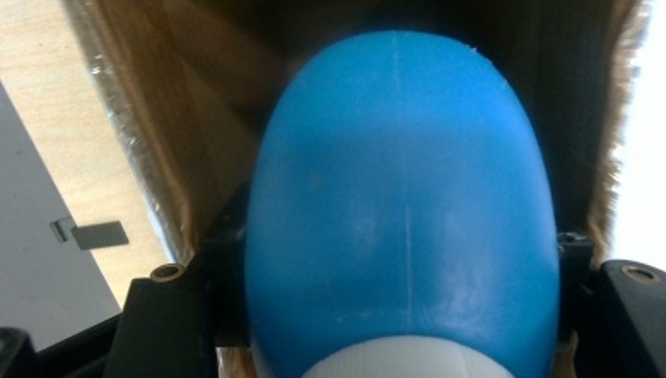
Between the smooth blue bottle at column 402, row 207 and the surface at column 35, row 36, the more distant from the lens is the surface at column 35, row 36.
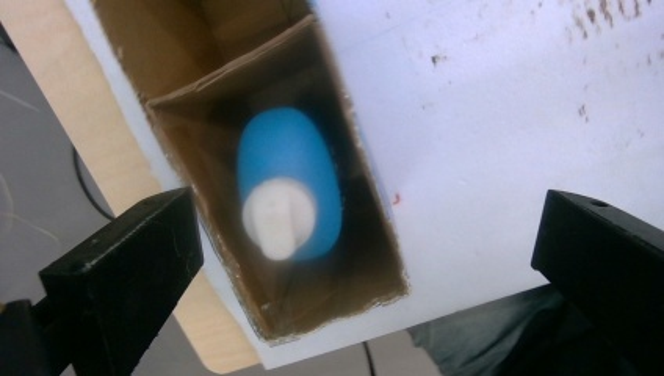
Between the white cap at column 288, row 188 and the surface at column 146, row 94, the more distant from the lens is the surface at column 146, row 94.
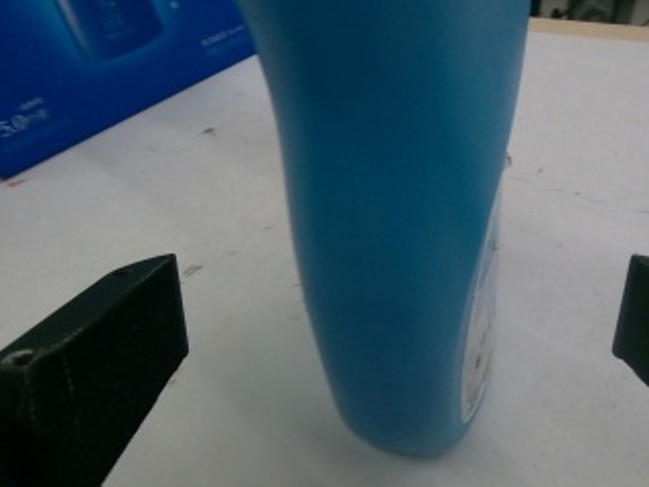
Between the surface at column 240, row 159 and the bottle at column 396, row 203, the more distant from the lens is the surface at column 240, row 159.
